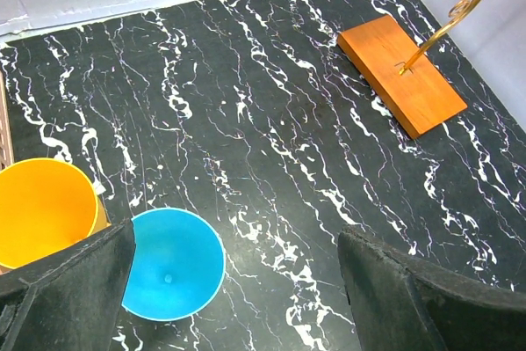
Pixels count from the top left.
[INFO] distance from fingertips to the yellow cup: 23 cm.
